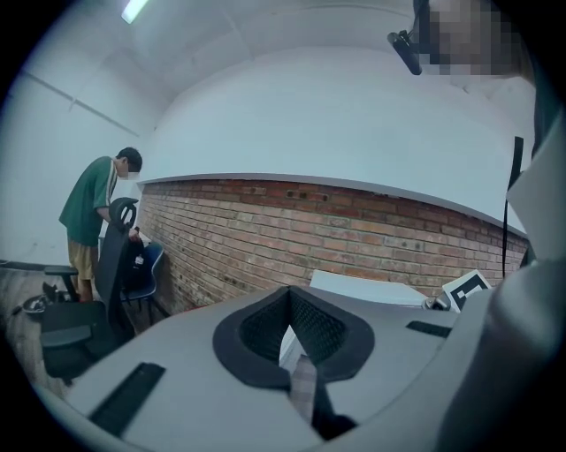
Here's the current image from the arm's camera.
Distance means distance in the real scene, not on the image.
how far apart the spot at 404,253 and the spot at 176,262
1644 millimetres
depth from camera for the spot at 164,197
1176 millimetres
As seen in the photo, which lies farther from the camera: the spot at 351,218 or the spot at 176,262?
The spot at 176,262
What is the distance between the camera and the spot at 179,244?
984 millimetres
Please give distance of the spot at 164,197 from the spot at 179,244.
668 millimetres
